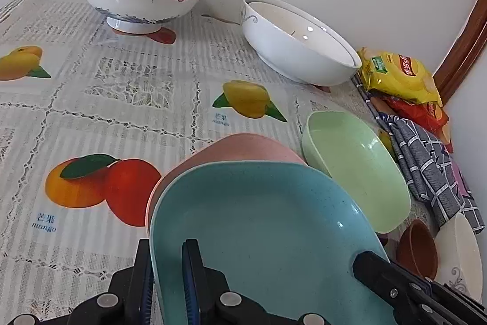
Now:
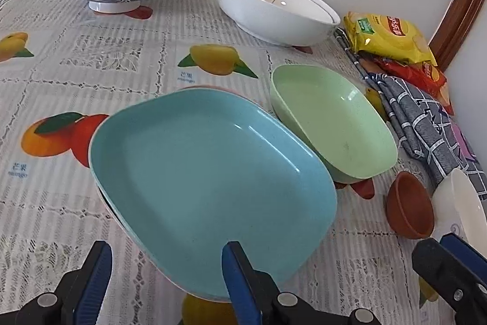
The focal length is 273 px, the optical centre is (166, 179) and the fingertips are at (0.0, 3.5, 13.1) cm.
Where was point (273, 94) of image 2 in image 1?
[306, 143]
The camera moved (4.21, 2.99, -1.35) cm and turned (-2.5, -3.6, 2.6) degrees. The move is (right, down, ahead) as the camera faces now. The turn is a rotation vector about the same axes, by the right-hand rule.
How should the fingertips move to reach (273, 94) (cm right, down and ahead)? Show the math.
In image 1: (306, 143)
Lens distortion: too large to triangulate
Depth by eye ≈ 21.5 cm
Right of the camera ≈ 9.2 cm
Down from the camera ≈ -7.3 cm
From the fingertips = (right, down, depth) - fingertips = (9.2, -7.3, 21.5) - (0.0, 3.5, 13.1) = (9.2, -10.8, 8.4) cm
If I closed now, would that point be between the fingertips? no
